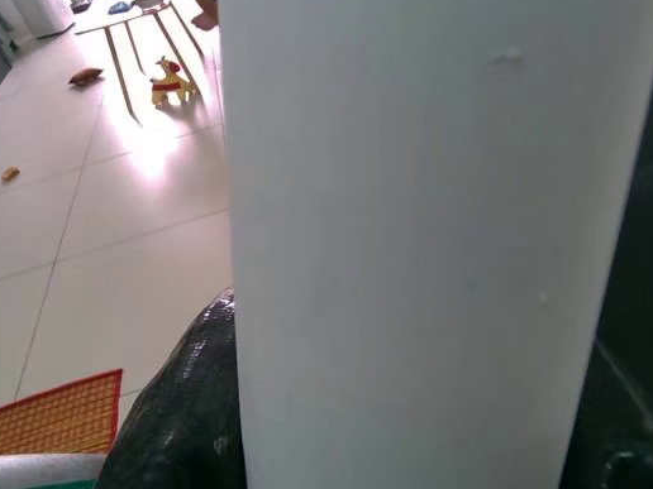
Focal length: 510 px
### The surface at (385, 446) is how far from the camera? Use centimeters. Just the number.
5.5

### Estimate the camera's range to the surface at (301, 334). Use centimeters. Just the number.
5.4

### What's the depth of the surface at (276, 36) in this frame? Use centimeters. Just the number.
5.1

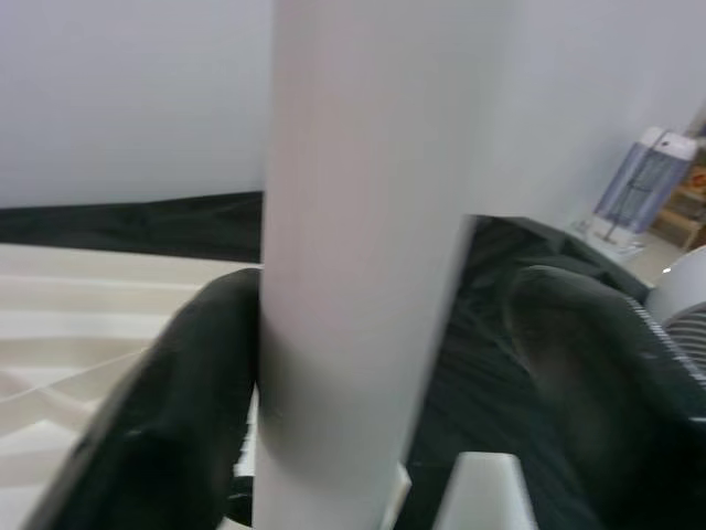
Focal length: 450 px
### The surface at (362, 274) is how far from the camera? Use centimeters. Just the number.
6.9

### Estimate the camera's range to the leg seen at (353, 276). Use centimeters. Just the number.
6.9

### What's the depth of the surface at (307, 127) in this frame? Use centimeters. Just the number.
6.5

